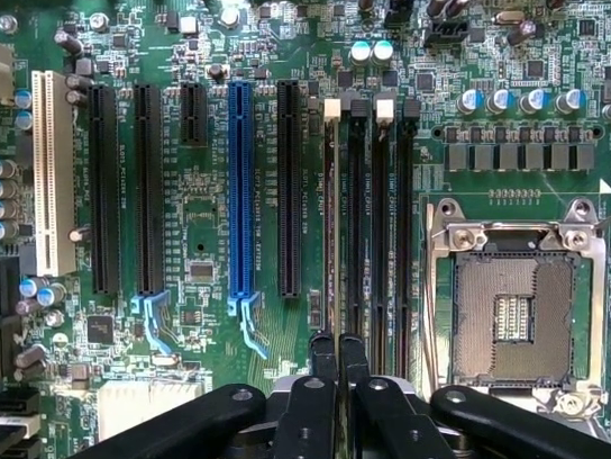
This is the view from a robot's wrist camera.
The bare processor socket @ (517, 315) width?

1.9 in

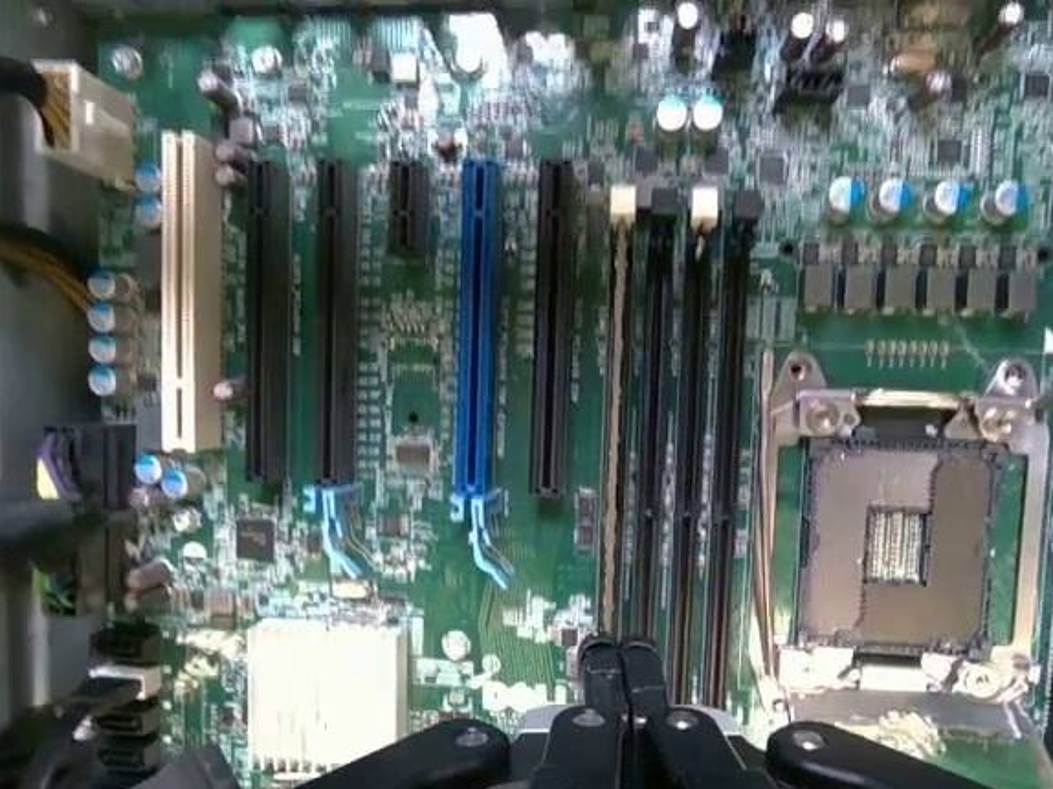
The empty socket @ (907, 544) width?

1.9 in

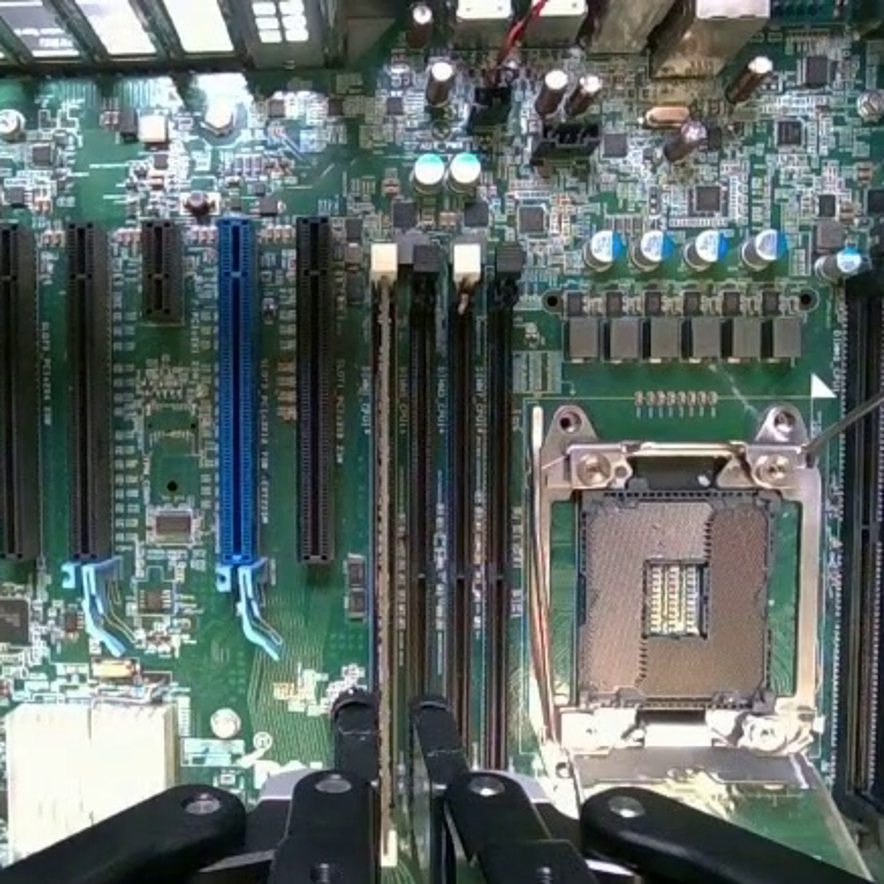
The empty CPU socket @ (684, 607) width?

1.9 in

